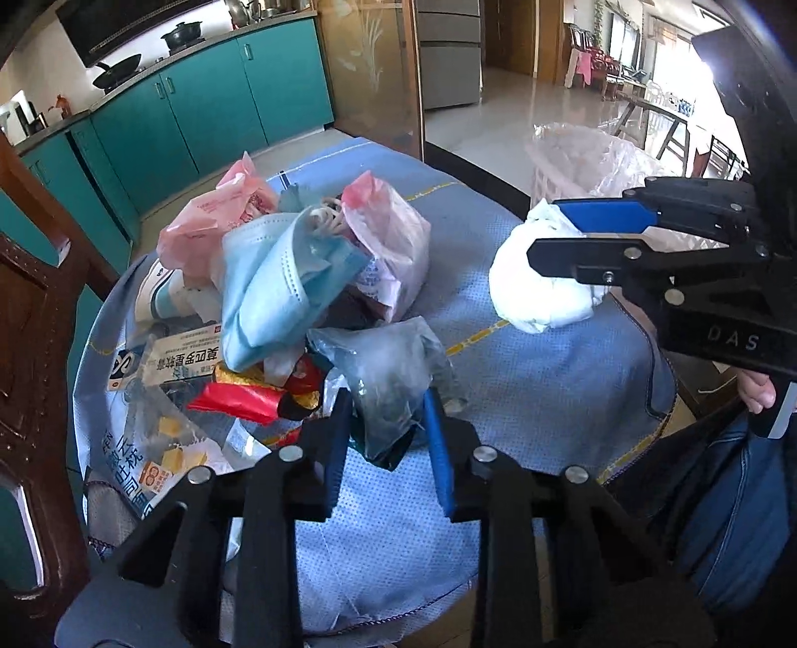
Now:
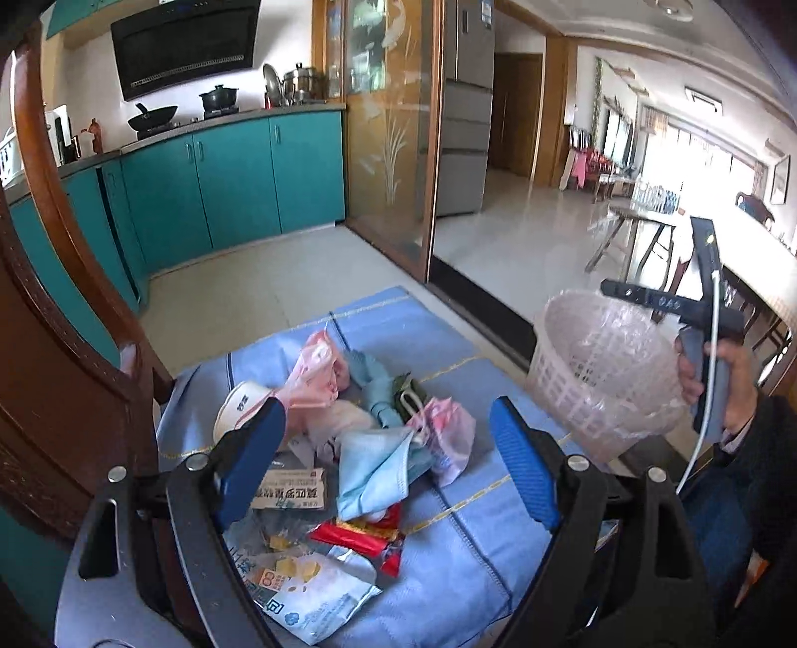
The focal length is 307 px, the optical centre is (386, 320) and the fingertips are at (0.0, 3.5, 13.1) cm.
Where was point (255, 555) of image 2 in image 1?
[143, 443]
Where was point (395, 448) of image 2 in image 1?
[279, 234]
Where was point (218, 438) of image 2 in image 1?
[138, 316]
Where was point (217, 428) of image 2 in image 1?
[137, 307]
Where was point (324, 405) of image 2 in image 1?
[218, 226]
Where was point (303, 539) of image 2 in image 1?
[196, 420]
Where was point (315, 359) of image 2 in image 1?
[222, 187]
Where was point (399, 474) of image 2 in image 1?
[285, 267]
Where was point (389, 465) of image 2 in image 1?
[271, 258]
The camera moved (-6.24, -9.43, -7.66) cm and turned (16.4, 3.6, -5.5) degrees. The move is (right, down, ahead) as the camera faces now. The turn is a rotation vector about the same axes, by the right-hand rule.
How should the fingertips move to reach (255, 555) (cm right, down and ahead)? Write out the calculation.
In image 1: (143, 443)
Lens distortion: too large to triangulate
Estimated depth: about 17.9 cm
Right of the camera: about -10.7 cm
Down from the camera: about 19.2 cm
From the fingertips = (right, down, depth) - fingertips = (-10.7, 19.2, 17.9) - (0.0, 3.5, 13.1) = (-10.7, 15.7, 4.8) cm
Between the fingers? no
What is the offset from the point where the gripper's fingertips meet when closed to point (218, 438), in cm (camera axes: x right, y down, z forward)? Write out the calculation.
In image 1: (138, 316)
Lens distortion: too large to triangulate
Estimated depth: about 26.6 cm
Right of the camera: about -17.3 cm
Down from the camera: about 12.2 cm
From the fingertips = (right, down, depth) - fingertips = (-17.3, 12.2, 26.6) - (0.0, 3.5, 13.1) = (-17.3, 8.7, 13.5) cm
Between the fingers? no
